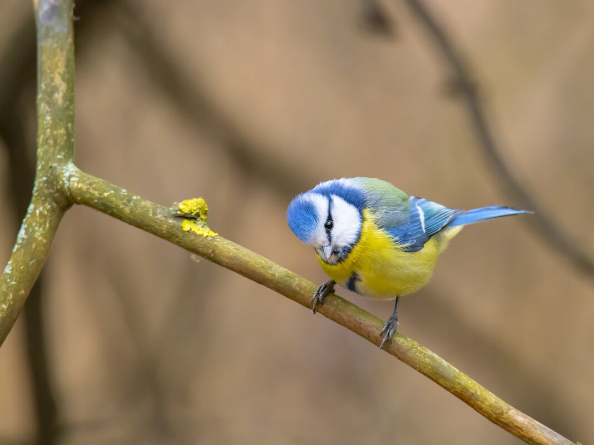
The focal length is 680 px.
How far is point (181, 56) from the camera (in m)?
0.42
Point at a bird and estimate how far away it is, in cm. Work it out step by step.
Location: (377, 238)
Endpoints: (291, 230), (529, 211)
Size in the image = sqrt((529 - 291)^2 + (230 - 211)^2) = 239 px
Real size ≈ 10.0 cm
Depth = focal length * real size / size in the image = 680 * 10.0 / 239 = 28.5 cm
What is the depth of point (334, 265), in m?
0.28
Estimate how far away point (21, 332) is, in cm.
40.9
